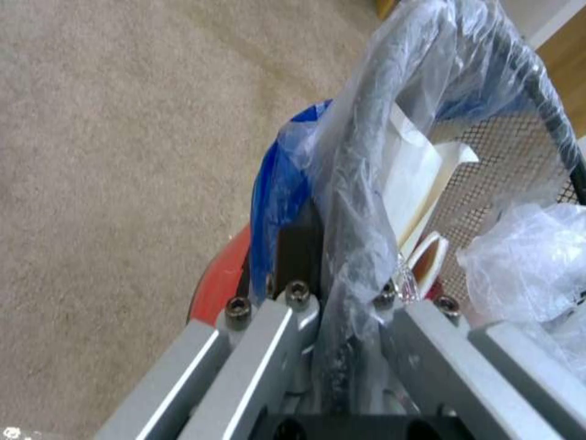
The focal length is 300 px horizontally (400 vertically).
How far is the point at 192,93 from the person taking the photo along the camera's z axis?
0.583 metres

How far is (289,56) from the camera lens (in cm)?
76.6

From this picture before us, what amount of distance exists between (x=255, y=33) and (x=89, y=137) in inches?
16.86

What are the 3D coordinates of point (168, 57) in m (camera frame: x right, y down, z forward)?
(-0.244, -0.234, 0.584)

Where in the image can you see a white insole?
(415, 177)

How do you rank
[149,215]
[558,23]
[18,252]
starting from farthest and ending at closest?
[558,23] → [149,215] → [18,252]

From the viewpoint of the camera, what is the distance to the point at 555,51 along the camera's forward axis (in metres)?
1.207

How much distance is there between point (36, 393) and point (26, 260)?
0.122m

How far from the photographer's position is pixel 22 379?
0.331m

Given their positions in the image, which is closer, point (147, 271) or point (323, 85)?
point (147, 271)

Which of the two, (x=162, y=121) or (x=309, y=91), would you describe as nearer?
(x=162, y=121)

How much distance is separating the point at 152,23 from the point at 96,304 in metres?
0.426

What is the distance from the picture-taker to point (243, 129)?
61.4 cm

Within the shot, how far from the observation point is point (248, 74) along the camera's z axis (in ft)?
2.213

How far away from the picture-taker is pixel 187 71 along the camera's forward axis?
0.595 m

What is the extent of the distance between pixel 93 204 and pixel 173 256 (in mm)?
124

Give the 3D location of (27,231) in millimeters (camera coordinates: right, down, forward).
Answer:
(-340, 14, 379)

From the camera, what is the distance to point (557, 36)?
1.212m
